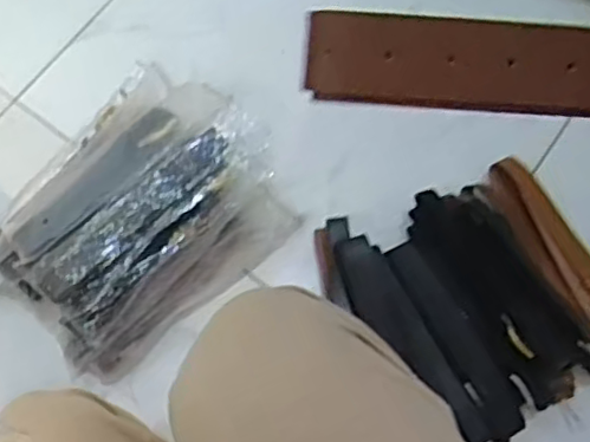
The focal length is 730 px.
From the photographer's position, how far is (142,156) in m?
0.844

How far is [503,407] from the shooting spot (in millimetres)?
861

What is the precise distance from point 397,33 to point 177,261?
0.593m

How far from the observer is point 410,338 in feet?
2.796

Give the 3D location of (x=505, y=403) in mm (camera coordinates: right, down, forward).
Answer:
(236, 207, 858)

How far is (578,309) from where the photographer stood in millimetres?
907

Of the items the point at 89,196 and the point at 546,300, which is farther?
the point at 546,300

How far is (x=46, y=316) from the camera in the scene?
0.851 m

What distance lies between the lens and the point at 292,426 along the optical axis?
32.4 cm

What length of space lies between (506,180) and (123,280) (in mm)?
489

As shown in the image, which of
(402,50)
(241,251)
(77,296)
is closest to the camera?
(402,50)

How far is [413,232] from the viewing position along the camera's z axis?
908mm

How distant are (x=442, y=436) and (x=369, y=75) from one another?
7.39 inches

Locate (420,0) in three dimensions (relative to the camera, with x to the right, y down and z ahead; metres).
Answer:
(0.190, -0.338, 1.146)

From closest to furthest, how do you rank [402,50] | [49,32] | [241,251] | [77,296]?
[402,50] → [77,296] → [241,251] → [49,32]

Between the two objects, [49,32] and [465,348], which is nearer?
[465,348]

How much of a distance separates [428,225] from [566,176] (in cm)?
22.0

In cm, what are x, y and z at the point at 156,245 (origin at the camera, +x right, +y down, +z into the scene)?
(-15.9, 2.8, 83.3)

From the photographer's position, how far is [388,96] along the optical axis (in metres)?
0.302

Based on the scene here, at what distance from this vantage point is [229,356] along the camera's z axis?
1.119ft

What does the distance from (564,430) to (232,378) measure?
0.657 metres

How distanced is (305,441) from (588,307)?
2.263 ft
